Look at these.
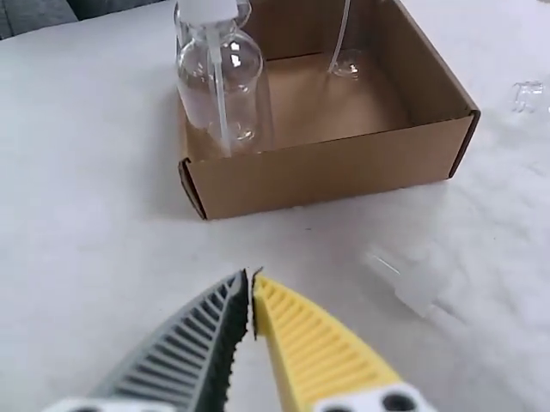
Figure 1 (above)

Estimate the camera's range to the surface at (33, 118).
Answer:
342 mm
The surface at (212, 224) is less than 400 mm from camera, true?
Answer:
yes
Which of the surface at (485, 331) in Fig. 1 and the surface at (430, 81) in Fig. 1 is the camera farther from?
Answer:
the surface at (430, 81) in Fig. 1
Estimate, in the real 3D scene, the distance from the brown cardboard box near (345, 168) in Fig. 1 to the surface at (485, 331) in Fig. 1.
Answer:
114 mm
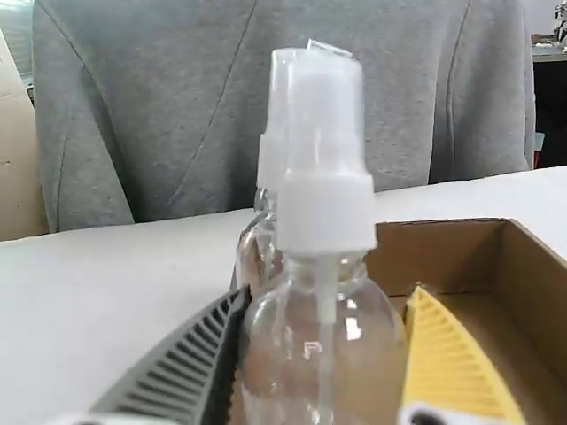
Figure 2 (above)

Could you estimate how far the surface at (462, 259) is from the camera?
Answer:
250 mm
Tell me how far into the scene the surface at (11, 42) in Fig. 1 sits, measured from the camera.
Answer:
425 mm
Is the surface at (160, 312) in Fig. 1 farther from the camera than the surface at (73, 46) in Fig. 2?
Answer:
no
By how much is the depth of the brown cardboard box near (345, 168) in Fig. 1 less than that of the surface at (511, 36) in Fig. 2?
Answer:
181 mm
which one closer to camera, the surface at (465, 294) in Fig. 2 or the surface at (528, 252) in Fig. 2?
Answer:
the surface at (528, 252) in Fig. 2
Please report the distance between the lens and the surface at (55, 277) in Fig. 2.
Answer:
330 mm
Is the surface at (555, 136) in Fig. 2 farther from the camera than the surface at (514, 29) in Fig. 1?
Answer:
yes
